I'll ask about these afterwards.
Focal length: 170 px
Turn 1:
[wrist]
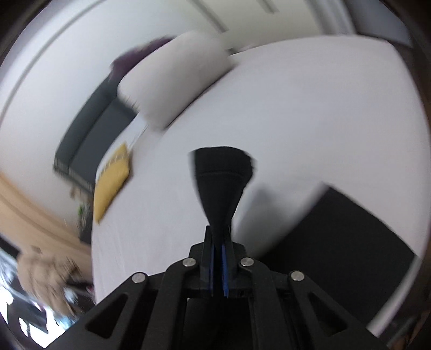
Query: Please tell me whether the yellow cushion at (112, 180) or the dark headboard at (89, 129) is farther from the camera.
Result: the dark headboard
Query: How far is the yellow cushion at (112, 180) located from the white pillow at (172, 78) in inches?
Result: 24.1 in
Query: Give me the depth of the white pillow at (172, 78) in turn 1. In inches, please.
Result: 25.9 in
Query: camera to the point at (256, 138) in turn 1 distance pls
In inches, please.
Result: 13.9 in
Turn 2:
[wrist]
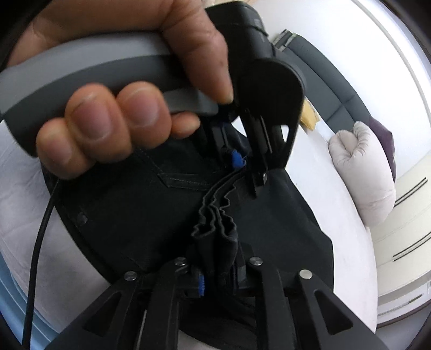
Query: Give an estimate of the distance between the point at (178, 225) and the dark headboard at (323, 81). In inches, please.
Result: 75.6 in
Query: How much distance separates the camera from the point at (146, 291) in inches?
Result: 2.6 in
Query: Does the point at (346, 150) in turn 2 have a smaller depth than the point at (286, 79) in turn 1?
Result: no
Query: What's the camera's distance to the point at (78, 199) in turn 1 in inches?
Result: 59.0 in
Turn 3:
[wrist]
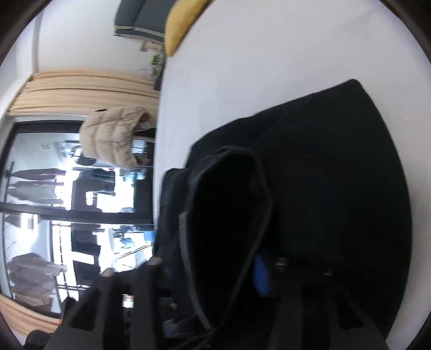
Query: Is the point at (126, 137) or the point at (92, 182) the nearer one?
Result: the point at (126, 137)
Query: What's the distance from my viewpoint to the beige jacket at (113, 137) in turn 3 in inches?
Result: 41.8 in
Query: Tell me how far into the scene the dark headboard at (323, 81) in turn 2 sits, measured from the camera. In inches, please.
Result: 46.4 in
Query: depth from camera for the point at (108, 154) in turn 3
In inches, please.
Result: 43.6 in
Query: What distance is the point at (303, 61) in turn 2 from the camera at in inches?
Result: 44.9 in
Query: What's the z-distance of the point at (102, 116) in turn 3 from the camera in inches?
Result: 40.5 in
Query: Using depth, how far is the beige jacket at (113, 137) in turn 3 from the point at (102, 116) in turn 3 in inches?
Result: 9.2 in
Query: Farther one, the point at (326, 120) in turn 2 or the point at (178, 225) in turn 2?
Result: the point at (326, 120) in turn 2
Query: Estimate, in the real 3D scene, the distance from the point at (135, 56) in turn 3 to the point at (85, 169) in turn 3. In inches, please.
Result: 71.7 in
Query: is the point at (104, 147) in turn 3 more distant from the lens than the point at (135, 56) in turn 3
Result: no
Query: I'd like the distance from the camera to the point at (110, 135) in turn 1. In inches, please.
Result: 55.5 in
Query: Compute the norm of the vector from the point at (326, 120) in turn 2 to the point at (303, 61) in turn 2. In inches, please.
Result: 27.4 in
